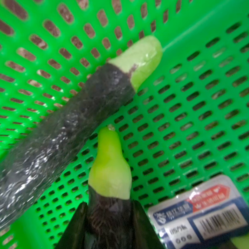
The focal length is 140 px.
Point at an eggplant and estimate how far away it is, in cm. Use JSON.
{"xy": [110, 183], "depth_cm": 7.3}
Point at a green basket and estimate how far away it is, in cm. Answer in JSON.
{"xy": [233, 64], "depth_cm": 8.2}
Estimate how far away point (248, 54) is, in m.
0.080
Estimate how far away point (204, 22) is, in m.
0.084
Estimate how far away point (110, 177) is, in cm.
7.4
